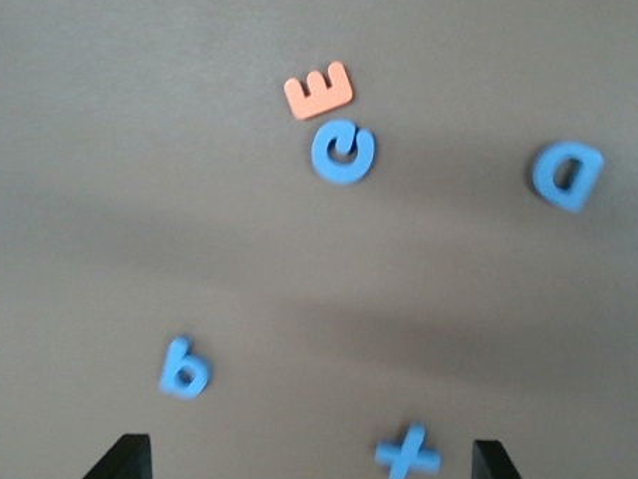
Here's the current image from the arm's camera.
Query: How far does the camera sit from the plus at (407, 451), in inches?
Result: about 12.4 inches
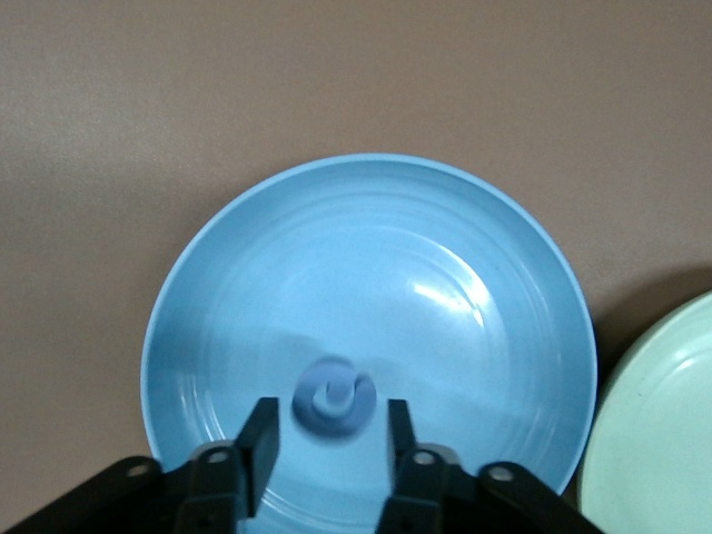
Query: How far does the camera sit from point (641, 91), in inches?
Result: about 8.2 inches
